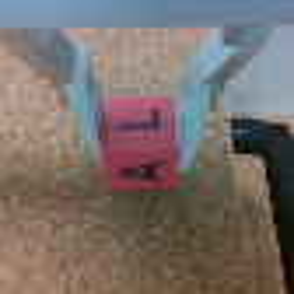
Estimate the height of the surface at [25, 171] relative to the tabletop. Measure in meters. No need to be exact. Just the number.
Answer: 0.00
